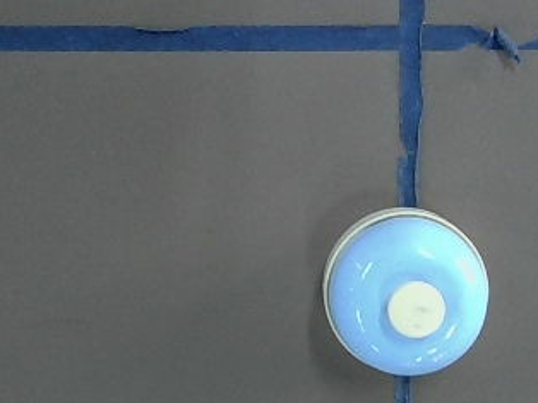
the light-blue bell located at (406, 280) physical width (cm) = 6.0
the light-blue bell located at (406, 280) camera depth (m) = 0.282
